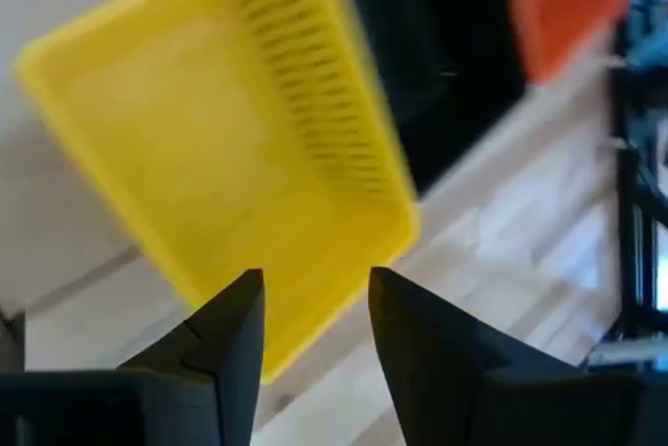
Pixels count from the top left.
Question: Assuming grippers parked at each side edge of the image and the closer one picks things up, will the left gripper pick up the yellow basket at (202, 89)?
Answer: Yes

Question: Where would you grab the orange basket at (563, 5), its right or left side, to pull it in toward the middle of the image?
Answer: Left

